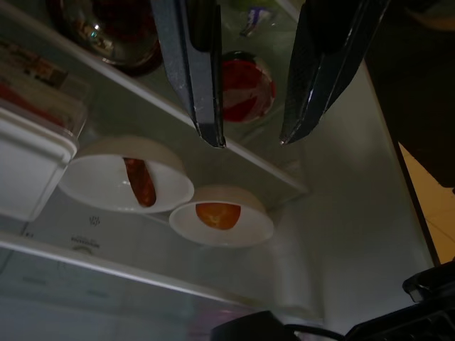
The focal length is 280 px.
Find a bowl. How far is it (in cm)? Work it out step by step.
Position in the image: (253, 227)
Opposite edges: (170, 215), (267, 215)
Apparent size = 267 − 170 = 97 px
Actual size ≈ 15.9 cm
Depth = focal length × actual size / apparent size = 280 × 15.9 / 97 = 45.9 cm
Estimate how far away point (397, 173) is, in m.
0.38
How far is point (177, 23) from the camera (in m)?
0.06
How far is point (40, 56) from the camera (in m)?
0.27
